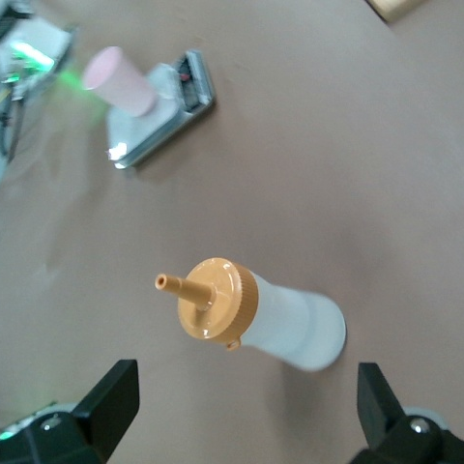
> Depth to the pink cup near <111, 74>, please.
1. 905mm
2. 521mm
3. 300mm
2.
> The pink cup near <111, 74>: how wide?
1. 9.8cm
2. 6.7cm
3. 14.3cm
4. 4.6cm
2.
